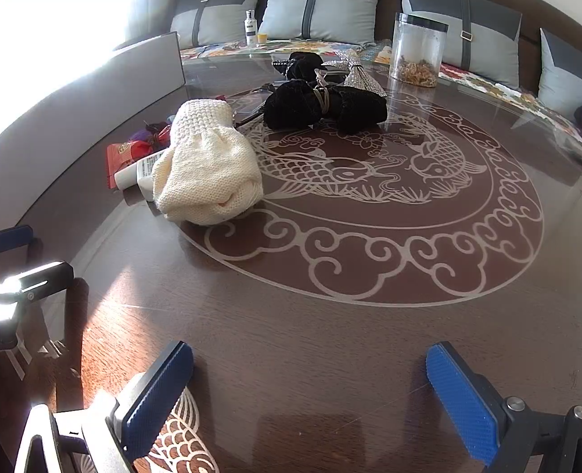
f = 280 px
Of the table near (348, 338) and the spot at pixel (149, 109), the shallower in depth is the table near (348, 338).
